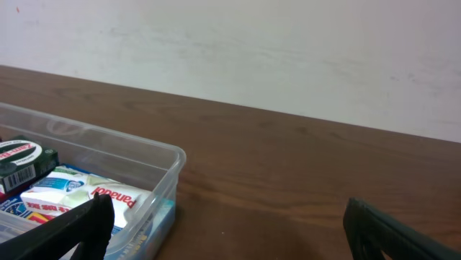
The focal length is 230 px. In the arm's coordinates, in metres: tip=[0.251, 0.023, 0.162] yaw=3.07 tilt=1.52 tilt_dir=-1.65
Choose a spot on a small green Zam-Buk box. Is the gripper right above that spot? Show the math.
Small green Zam-Buk box: at (29, 159)
Spot straight below the gripper: below the picture
Gap right in the picture ≈ -0.228 m
Gap up in the picture ≈ 0.155 m
Picture right, in the arm's axes = (cos(yaw), sin(yaw)) = (cos(3.07), sin(3.07)) = (-0.997, 0.072)
Picture up, in the arm's axes = (-sin(yaw), cos(yaw)) = (-0.072, -0.997)
Move = gap right × picture right + gap up × picture up = -0.228 × (-0.997, 0.072) + 0.155 × (-0.072, -0.997) = (0.216, -0.171) m
Goal = tip + move = (0.251, 0.023) + (0.216, -0.171) = (0.467, -0.148) m
Length of the move = √(0.216² + (-0.171)²) = 0.275 m
Lined up (within 0.02 m)? 0.275 ≥ 0.02, so no
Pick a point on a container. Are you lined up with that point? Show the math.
Container: at (141, 162)
Spot straight below the gripper: below the picture
Gap right in the picture ≈ -0.101 m
Gap up in the picture ≈ 0.165 m
Picture right, in the arm's axes = (cos(yaw), sin(yaw)) = (cos(3.07), sin(3.07)) = (-0.997, 0.072)
Picture up, in the arm's axes = (-sin(yaw), cos(yaw)) = (-0.072, -0.997)
Move = gap right × picture right + gap up × picture up = -0.101 × (-0.997, 0.072) + 0.165 × (-0.072, -0.997) = (0.089, -0.172) m
Goal = tip + move = (0.251, 0.023) + (0.089, -0.172) = (0.340, -0.149) m
Length of the move = √(0.089² + (-0.172)²) = 0.194 m
Lined up (within 0.02 m)? 0.194 ≥ 0.02, so no
